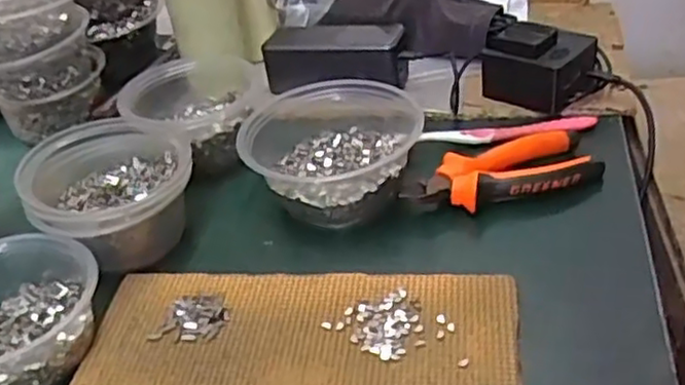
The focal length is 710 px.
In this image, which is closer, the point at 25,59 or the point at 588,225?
the point at 588,225

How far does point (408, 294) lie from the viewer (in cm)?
44.9

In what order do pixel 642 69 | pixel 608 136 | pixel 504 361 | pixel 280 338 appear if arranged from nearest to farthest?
pixel 504 361 < pixel 280 338 < pixel 608 136 < pixel 642 69

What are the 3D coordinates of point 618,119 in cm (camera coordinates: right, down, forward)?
(23.1, -6.0, 59.2)

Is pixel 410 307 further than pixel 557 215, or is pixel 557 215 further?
pixel 557 215

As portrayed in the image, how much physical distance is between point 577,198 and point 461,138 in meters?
0.112

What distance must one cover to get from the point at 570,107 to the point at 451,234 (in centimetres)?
17.6

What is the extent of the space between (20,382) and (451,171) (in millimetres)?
321

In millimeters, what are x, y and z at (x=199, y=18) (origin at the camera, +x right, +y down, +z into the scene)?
(-124, -150, 640)

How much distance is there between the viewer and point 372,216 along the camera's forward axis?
0.524 meters

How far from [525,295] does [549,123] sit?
185 mm

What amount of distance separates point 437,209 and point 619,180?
0.141 meters

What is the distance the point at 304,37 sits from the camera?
2.221ft

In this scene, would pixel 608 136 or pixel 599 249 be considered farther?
pixel 608 136

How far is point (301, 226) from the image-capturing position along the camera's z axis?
1.732ft

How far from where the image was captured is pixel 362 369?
0.409 meters

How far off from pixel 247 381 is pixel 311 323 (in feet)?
0.178

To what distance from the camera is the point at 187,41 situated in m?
0.644

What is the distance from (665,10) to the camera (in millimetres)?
748

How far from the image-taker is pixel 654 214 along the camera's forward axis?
540 mm

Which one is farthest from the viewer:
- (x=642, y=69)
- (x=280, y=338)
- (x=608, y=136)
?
(x=642, y=69)

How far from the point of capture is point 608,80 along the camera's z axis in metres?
0.598

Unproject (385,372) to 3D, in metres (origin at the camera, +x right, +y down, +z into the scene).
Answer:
(0.025, 0.105, 0.405)
